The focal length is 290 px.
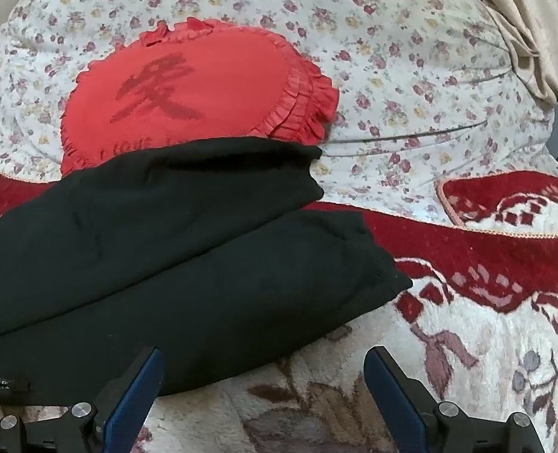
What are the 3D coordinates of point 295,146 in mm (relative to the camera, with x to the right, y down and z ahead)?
(20, -96, 332)

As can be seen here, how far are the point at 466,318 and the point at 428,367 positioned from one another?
3.03 inches

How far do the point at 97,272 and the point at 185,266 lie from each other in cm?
7.7

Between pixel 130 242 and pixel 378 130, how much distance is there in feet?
1.430

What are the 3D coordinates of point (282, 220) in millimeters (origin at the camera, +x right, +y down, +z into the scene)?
(4, -6, 285)

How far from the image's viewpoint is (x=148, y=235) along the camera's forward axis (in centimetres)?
23.6

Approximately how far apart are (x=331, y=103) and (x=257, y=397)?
392 mm

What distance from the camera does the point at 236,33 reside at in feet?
1.194

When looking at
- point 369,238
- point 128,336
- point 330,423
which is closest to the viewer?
point 330,423

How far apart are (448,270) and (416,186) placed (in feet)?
0.858

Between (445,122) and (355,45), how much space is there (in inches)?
9.03

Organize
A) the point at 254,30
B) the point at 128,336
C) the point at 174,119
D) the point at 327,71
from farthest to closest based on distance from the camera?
1. the point at 327,71
2. the point at 254,30
3. the point at 174,119
4. the point at 128,336

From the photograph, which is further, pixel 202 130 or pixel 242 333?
pixel 202 130

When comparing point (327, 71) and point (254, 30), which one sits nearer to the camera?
point (254, 30)

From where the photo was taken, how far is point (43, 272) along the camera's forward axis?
0.185m

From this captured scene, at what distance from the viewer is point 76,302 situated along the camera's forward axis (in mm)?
179

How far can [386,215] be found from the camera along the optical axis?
1.117 feet

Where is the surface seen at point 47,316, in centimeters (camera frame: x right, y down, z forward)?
(-18.4, 6.3, 16.4)

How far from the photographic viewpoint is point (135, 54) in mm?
345

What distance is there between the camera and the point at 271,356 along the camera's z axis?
0.180 meters

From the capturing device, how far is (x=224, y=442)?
138 millimetres

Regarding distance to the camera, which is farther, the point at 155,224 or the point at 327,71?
the point at 327,71

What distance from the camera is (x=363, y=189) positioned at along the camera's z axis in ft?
1.553
